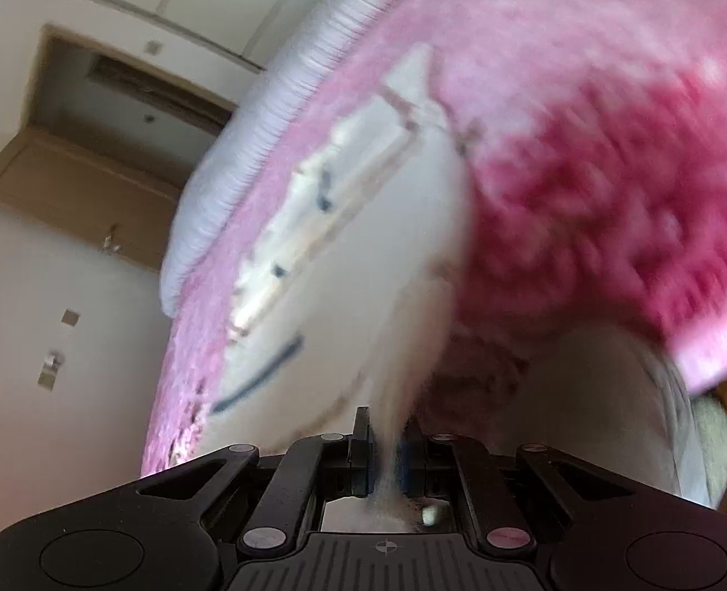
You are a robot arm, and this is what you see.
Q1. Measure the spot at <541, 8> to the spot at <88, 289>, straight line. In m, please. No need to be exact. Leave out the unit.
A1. 2.4

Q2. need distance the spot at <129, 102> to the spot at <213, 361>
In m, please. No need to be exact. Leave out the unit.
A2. 2.7

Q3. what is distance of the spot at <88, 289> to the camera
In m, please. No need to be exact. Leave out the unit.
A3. 2.0

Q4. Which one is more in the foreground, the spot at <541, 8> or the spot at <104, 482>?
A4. spot at <541, 8>

